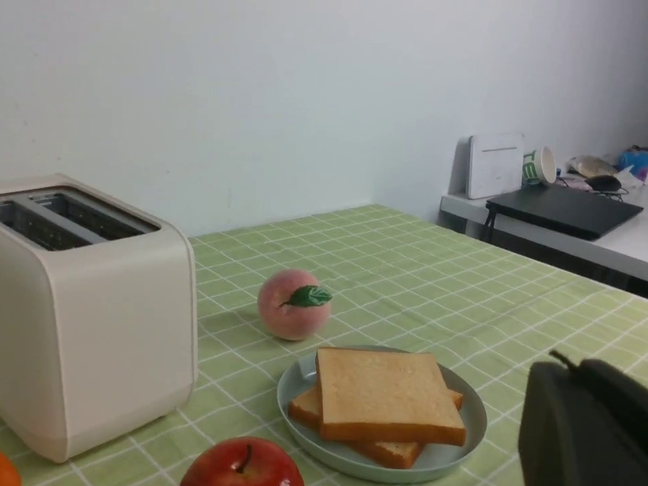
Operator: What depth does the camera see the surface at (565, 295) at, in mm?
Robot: 894 millimeters
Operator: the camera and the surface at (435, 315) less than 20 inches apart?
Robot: no
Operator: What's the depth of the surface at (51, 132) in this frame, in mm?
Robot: 752 millimeters
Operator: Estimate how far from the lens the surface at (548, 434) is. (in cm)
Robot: 9.8 centimeters
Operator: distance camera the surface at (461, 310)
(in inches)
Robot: 31.2 inches
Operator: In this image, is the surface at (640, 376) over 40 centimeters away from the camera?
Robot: yes
